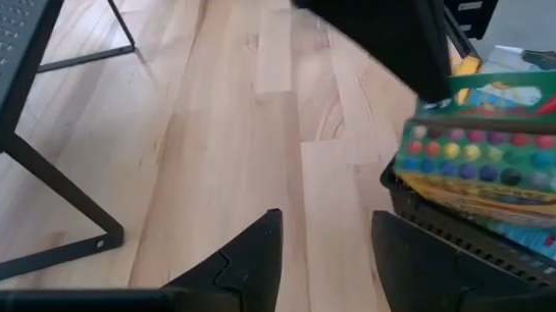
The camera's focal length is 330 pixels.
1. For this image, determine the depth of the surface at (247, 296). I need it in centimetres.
Around 6.3 centimetres
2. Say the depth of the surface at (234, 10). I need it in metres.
Around 0.514 metres
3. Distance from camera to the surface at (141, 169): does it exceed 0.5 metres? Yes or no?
No
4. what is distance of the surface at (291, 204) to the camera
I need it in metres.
Around 0.281 metres
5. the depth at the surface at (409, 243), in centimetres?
Around 7.6 centimetres
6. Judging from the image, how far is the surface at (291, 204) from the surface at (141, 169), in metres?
Around 0.155 metres
